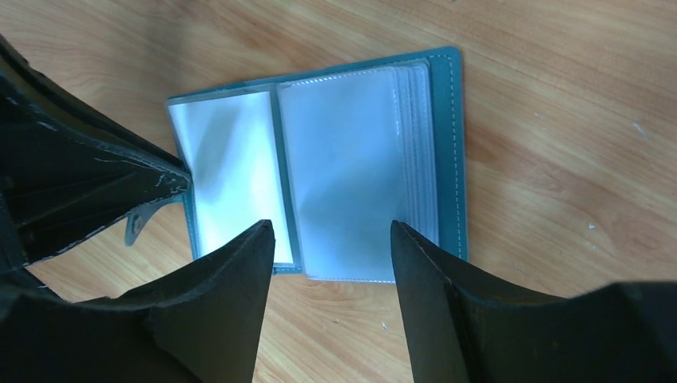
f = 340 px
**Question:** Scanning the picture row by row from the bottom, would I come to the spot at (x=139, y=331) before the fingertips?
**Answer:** yes

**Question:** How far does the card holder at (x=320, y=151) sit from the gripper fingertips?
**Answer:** 37 millimeters

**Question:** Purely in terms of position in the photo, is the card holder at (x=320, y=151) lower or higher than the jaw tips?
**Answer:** higher

